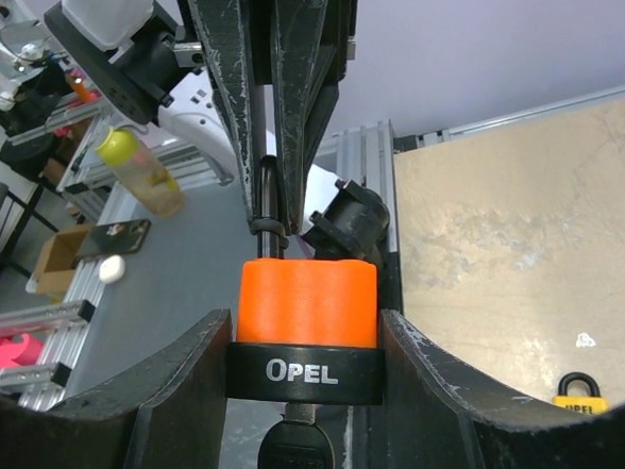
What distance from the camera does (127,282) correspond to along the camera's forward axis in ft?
2.527

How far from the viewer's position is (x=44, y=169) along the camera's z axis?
192.3cm

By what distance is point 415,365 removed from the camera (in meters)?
0.094

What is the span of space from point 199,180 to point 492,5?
0.559m

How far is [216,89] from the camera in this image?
160mm

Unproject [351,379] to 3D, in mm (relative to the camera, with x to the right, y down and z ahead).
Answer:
(11, 40, 126)

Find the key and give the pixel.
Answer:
[294,457]

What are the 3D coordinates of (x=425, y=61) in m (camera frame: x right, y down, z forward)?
(0.166, -0.254, 0.680)

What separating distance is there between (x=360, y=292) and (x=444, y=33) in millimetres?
615

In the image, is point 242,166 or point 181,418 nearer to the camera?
point 181,418

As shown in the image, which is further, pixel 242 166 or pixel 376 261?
pixel 376 261

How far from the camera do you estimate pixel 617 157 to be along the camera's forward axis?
0.566 m

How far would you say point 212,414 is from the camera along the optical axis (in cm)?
10.3

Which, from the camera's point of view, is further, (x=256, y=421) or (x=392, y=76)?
(x=392, y=76)

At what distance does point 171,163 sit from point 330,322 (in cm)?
88.1

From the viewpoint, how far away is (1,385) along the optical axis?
0.692 metres

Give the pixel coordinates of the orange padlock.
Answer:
[306,300]

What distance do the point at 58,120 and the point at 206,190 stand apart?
84.2 cm

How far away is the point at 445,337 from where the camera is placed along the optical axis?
512mm
